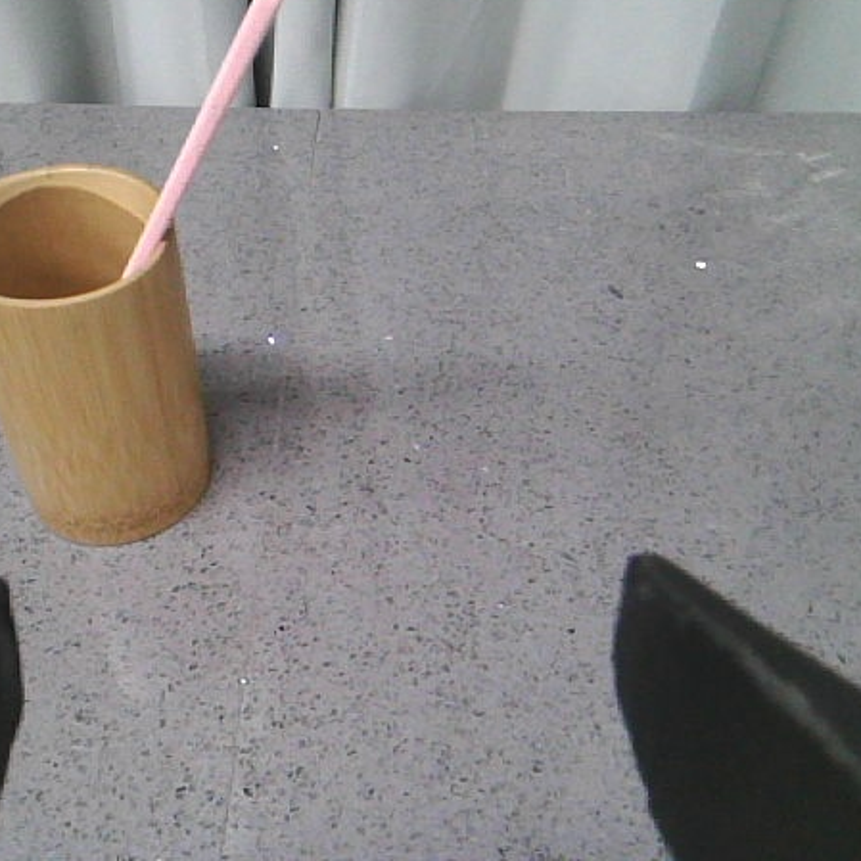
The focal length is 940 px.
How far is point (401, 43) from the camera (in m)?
0.611
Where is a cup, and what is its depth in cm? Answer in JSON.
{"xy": [83, 353], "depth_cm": 30.5}
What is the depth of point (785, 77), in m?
0.657
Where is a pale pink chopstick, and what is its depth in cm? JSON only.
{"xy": [259, 16], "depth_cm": 25.5}
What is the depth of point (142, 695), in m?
0.337
